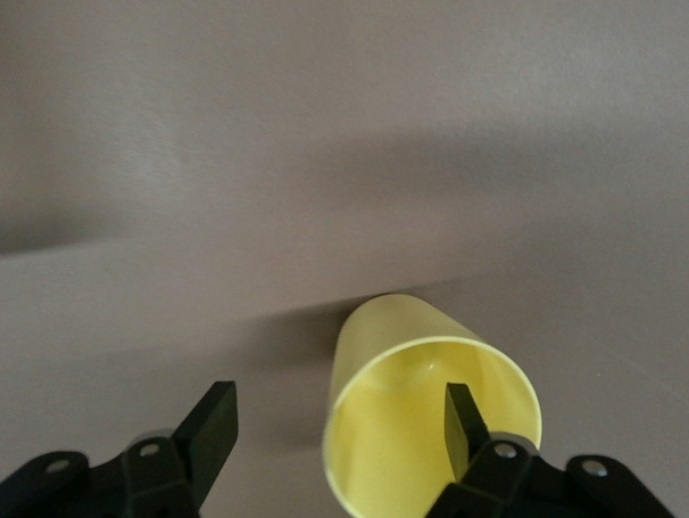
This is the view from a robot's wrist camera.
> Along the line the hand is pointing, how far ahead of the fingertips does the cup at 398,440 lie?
about 0.030 m
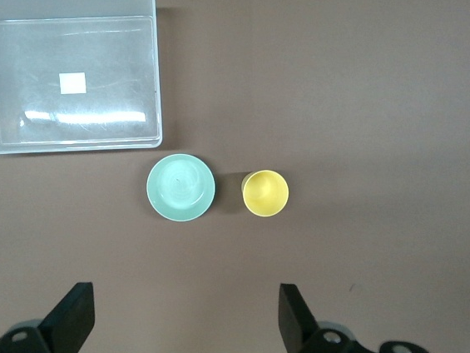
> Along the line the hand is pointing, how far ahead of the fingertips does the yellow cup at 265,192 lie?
about 0.409 m
